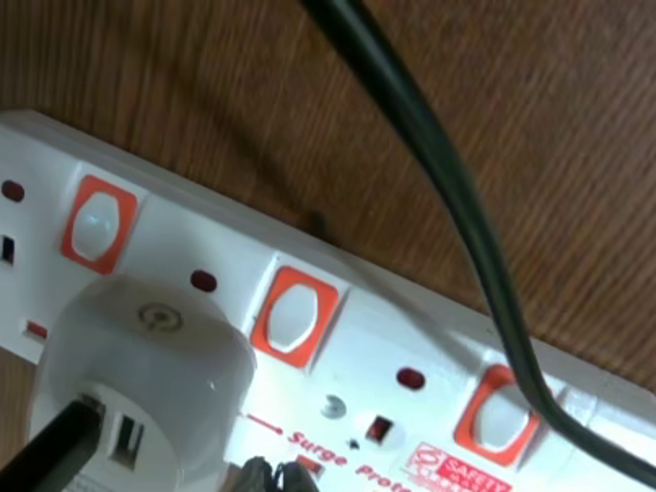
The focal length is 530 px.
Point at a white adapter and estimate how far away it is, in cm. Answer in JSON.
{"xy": [148, 352], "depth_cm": 10.4}
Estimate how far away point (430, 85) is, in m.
0.120
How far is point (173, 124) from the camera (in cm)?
14.0
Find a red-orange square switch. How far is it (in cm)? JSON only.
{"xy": [101, 217], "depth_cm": 13.1}
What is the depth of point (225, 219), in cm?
13.0
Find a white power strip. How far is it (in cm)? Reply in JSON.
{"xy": [441, 470], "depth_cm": 13.1}
